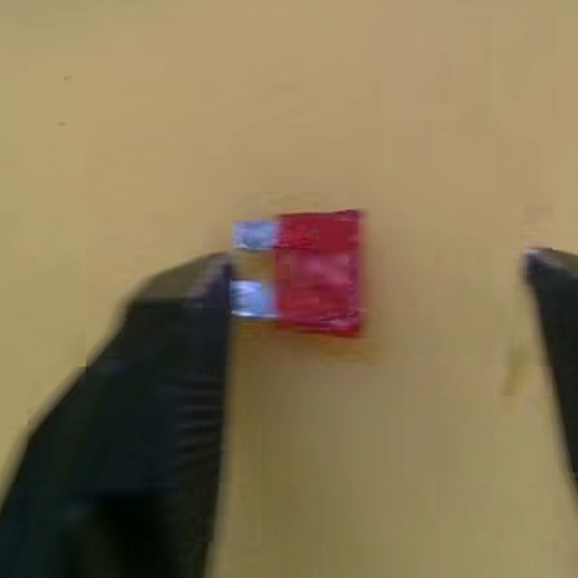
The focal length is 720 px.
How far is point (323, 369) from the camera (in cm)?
9.9
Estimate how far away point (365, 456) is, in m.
0.09
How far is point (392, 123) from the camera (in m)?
0.11
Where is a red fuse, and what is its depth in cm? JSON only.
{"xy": [312, 298], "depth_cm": 10.0}
